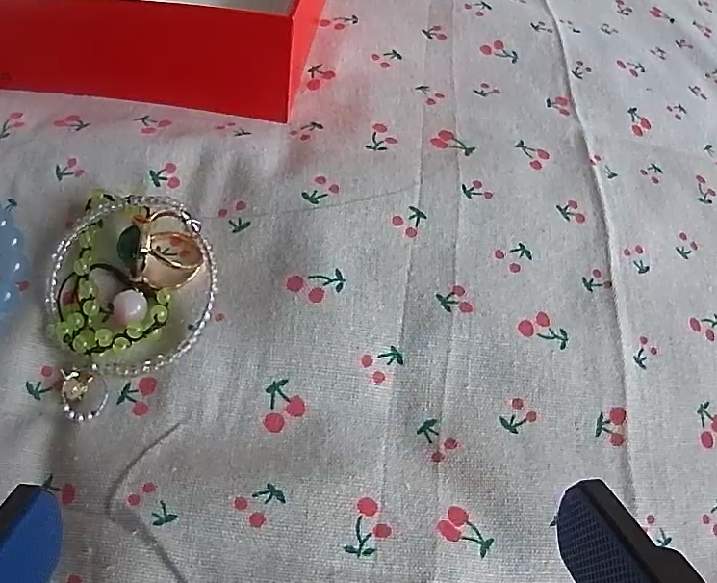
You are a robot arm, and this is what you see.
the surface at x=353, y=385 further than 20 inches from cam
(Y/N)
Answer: N
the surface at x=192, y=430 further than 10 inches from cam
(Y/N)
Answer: N
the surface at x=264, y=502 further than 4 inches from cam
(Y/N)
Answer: Y
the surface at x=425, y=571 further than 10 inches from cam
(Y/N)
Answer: N
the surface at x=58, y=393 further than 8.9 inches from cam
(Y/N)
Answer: N
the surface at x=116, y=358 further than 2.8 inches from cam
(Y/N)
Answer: Y
